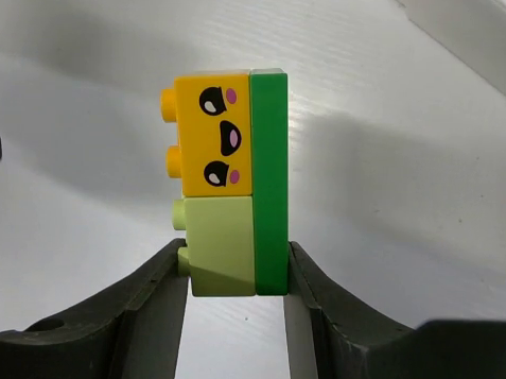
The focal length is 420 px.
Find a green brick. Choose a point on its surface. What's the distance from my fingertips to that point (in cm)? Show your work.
Where the fingertips would meet: at (234, 250), depth ≈ 14.9 cm
Green brick: at (268, 90), depth ≈ 10.5 cm
Ahead = object depth - fingertip depth = 10.5 - 14.9 = -4.4 cm
Right of the fingertips ≈ 1.0 cm
Down from the fingertips ≈ -4.6 cm
Straight-line distance = √(ahead² + right² + down²) = √((-4.4)² + 1.0² + (-4.6)²) = 6.4 cm
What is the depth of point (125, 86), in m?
0.250
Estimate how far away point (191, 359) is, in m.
0.252
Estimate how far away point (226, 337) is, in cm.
24.3
